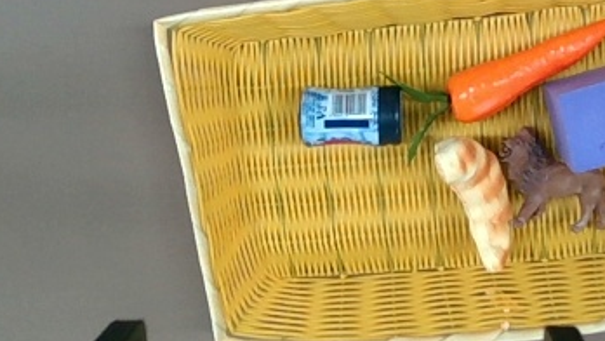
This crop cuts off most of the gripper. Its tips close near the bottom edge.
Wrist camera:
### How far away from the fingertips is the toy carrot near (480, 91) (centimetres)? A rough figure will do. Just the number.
37

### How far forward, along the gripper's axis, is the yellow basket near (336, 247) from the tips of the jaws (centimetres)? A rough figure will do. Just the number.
42

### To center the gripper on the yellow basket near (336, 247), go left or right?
left

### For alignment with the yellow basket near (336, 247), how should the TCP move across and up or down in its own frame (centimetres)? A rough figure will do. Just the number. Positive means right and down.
[-4, 12]

